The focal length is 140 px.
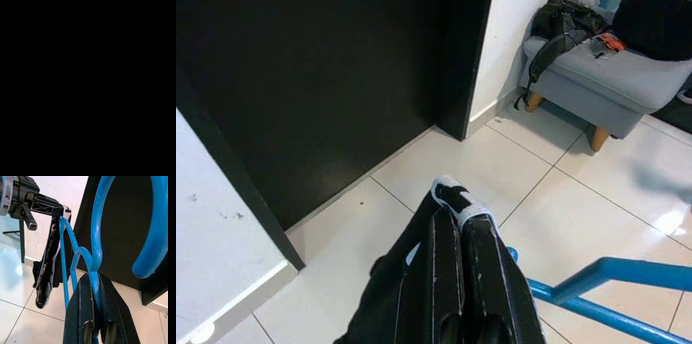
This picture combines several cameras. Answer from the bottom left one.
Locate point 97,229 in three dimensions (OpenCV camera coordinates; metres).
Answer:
(0.009, -0.020, 0.092)

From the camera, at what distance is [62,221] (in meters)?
0.23

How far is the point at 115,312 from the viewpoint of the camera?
0.07m

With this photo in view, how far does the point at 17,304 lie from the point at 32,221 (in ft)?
2.92

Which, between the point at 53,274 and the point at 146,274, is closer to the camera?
the point at 146,274

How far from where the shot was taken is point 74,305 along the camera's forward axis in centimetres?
7.3

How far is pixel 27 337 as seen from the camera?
844mm

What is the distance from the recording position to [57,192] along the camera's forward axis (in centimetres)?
71.9

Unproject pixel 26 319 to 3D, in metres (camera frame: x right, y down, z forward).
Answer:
(-0.365, 0.377, 0.902)

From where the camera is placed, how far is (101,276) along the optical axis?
89 millimetres

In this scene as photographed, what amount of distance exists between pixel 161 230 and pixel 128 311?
0.04m

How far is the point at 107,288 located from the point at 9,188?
20.8 cm

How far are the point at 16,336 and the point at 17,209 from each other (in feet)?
2.78

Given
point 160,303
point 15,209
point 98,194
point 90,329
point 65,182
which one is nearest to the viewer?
point 90,329

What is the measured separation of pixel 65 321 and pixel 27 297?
3.339 ft

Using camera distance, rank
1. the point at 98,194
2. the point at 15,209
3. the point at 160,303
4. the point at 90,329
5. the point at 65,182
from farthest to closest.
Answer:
the point at 160,303, the point at 65,182, the point at 15,209, the point at 98,194, the point at 90,329

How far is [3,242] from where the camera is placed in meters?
1.21

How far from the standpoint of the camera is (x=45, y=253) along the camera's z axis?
0.27 meters

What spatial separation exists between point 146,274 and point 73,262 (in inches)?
3.58

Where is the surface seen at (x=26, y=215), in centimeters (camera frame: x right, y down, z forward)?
(-8.7, -6.7, 21.3)

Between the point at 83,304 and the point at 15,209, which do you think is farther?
the point at 15,209

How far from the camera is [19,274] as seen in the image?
1067 mm
